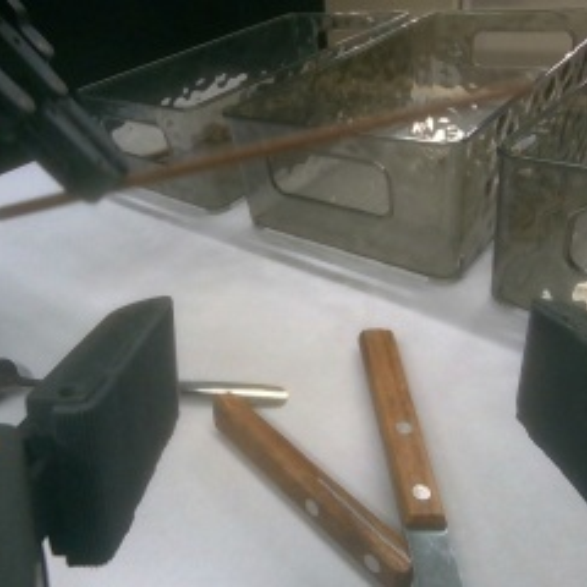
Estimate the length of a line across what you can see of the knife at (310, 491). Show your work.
Real size: about 1.4 cm
Endpoints: (298, 504), (326, 476)
Size in the image = sqrt((326 - 298)^2 + (504 - 476)^2) = 40 px
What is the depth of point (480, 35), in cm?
44.3
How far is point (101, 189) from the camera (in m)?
0.241
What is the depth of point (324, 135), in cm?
26.4
